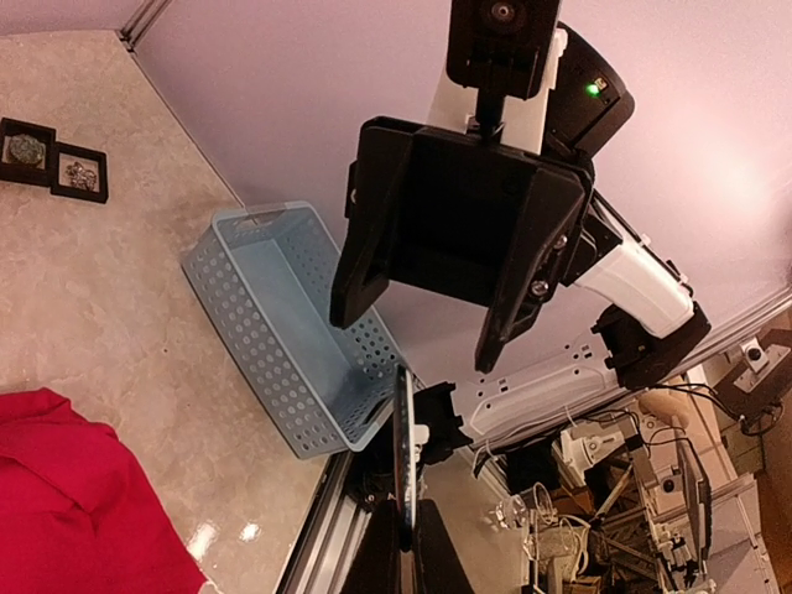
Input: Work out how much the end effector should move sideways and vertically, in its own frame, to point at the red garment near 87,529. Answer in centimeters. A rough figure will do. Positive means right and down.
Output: (-21, 15)
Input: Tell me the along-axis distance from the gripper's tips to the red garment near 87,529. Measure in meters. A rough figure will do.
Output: 0.06
